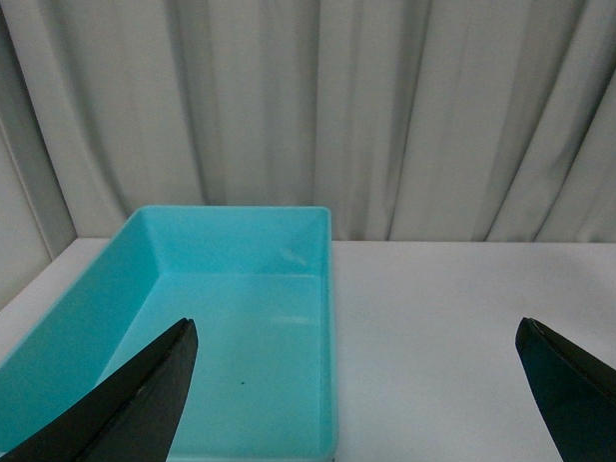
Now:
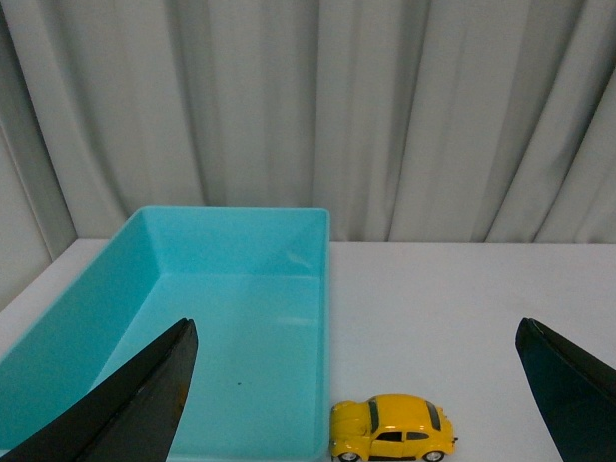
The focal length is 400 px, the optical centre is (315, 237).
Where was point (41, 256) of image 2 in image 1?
[40, 256]
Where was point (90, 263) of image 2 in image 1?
[90, 262]
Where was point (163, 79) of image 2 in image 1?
[163, 78]
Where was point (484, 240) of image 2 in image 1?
[485, 239]
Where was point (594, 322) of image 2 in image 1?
[595, 321]
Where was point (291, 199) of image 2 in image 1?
[291, 198]
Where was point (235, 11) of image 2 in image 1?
[235, 9]
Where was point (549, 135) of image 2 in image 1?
[550, 134]
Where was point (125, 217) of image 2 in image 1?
[125, 217]
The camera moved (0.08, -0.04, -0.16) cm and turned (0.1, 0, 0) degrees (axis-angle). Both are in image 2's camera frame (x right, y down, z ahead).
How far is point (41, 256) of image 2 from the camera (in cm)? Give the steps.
Same point in image 1: (40, 256)
Lens distortion: small
Corrected for the turn = (40, 256) rotated by (-0.1, 0, 0) degrees = (40, 257)
Parallax in x = 40 - 41 = -1 px, too small to triangulate
Depth ≈ 56.4 cm
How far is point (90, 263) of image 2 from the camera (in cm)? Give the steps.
Same point in image 1: (90, 262)
Lens distortion: small
Corrected for the turn = (90, 262) rotated by (-0.1, 0, 0) degrees = (90, 263)
Parallax in x = 90 - 90 = 0 px, too small to triangulate
Depth ≈ 40.4 cm
